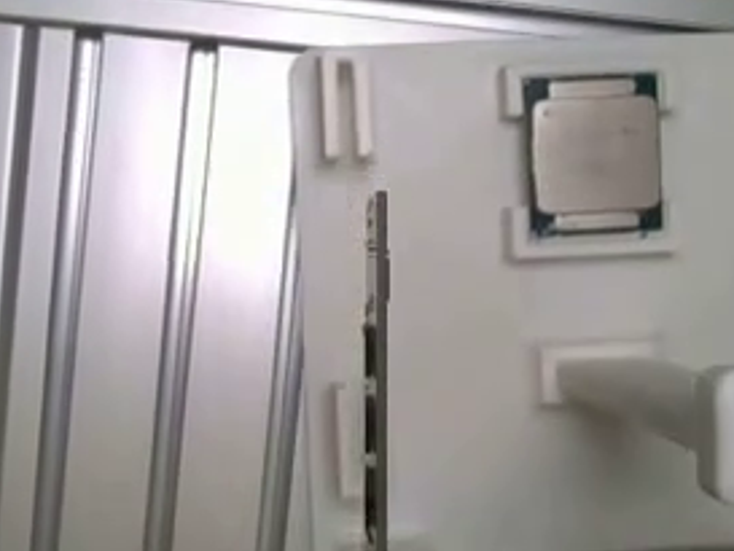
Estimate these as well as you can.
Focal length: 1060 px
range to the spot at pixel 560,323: 0.368 metres.
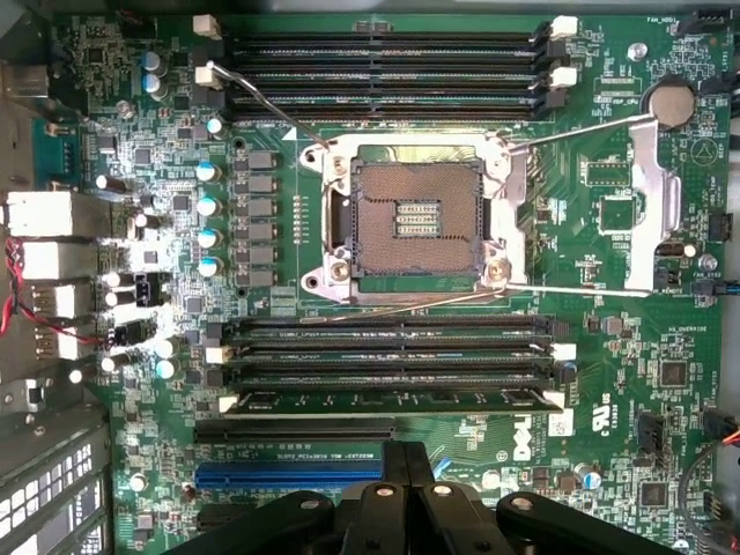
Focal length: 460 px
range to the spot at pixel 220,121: 0.196 metres.
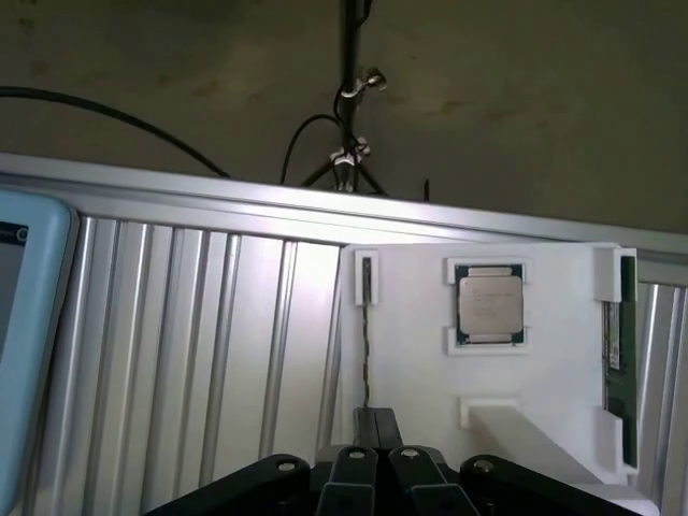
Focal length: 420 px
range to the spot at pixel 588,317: 0.289 metres.
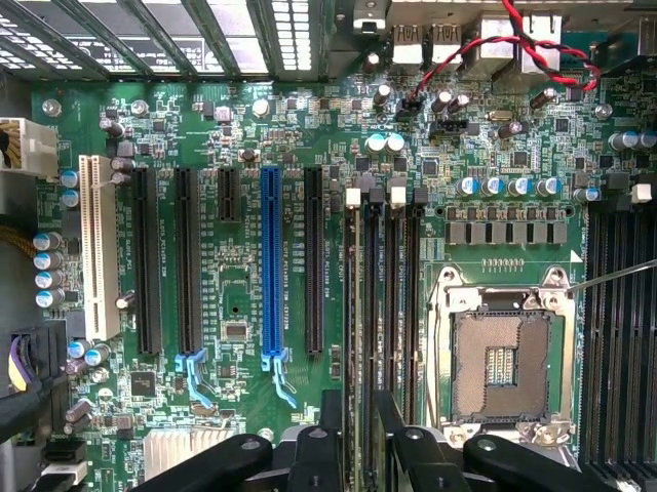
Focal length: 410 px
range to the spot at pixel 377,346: 0.205 metres.
